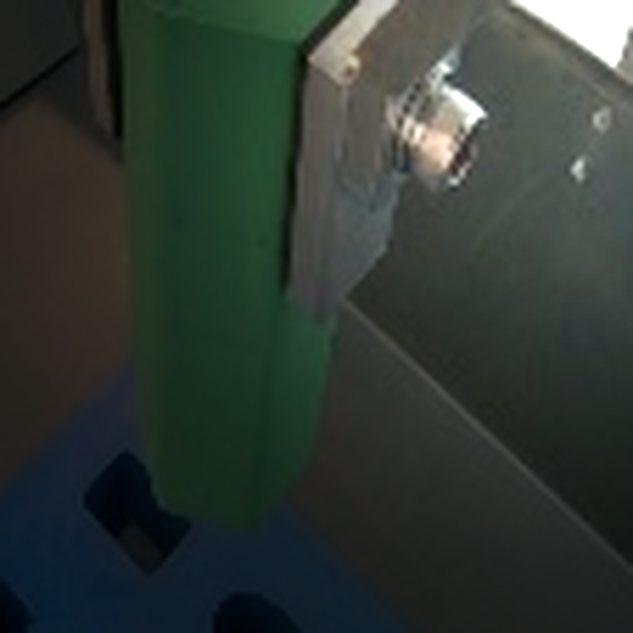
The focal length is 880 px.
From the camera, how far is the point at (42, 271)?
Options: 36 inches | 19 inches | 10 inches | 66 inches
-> 19 inches
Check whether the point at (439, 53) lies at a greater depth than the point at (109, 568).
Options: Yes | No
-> No
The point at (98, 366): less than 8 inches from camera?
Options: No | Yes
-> No
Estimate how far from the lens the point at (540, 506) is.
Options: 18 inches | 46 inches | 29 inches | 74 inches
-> 18 inches
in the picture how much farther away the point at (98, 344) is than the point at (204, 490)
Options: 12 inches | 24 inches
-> 12 inches
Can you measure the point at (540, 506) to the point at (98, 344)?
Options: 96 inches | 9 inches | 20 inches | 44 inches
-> 9 inches
